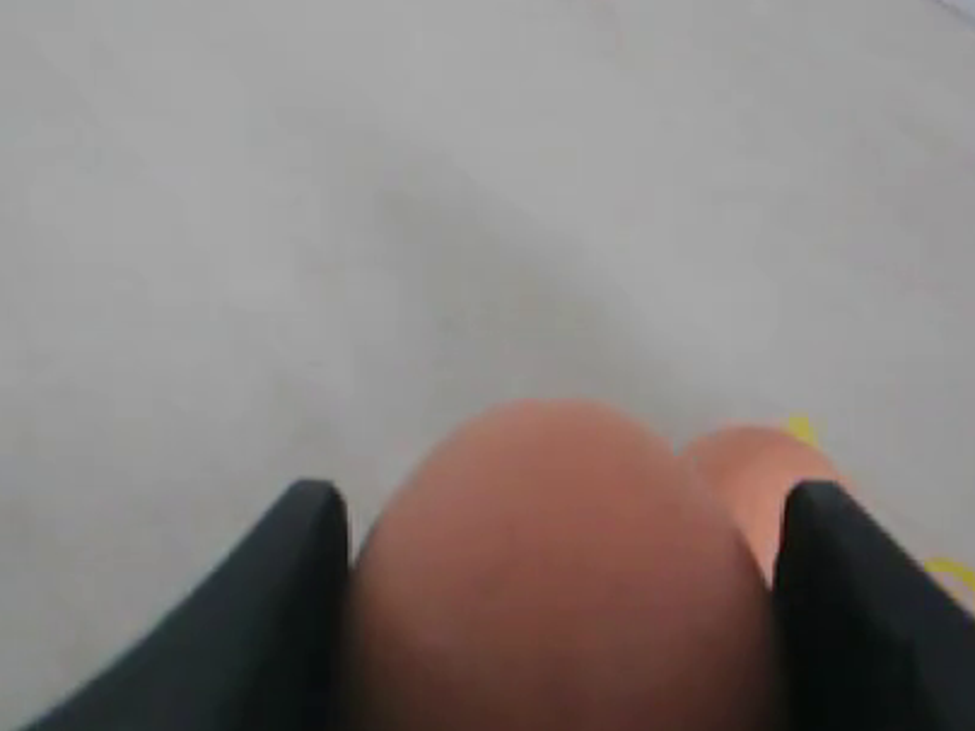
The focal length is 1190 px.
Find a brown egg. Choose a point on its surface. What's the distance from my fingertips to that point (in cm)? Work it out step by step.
Where the fingertips would meet: at (566, 567), depth: about 12.0 cm
Brown egg: at (563, 700), depth: about 8.9 cm
Forward = object depth - fingertip depth = 8.9 - 12.0 = -3.1 cm
Right of the fingertips: about 0.0 cm
Down from the fingertips: about 0.2 cm
Straight-line distance = sqrt(forward^2 + right^2 + down^2) = sqrt((-3.1)^2 + 0.0^2 + 0.2^2) = 3.1 cm
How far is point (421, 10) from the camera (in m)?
0.397
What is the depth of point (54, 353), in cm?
30.3
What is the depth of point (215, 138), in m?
0.356
